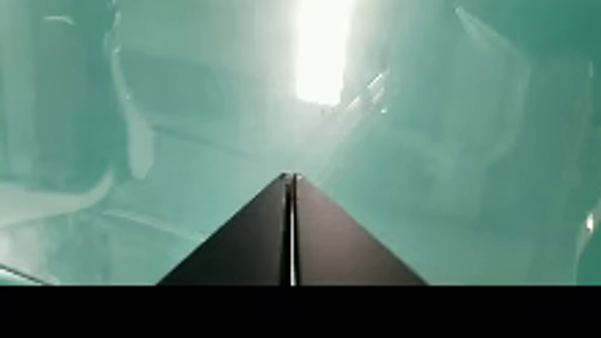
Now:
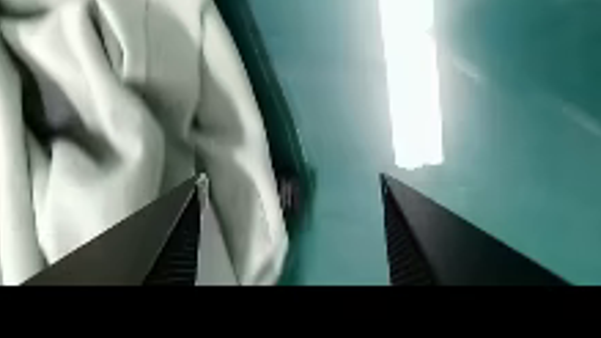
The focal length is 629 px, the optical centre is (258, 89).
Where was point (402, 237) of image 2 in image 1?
on the gripper
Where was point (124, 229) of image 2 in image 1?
on the gripper
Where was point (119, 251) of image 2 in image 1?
on the gripper
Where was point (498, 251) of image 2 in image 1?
on the gripper
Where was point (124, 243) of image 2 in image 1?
on the gripper
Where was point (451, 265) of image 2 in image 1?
on the gripper
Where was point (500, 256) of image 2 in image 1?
on the gripper
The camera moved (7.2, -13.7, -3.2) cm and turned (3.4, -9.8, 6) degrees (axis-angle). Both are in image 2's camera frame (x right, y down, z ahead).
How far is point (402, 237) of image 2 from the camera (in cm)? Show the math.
Match in image 1: it moves with the camera, so can't triangulate
Estimated depth ~ 14.3 cm
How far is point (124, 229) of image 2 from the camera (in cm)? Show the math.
Match in image 1: it moves with the camera, so can't triangulate
Estimated depth ~ 13.0 cm
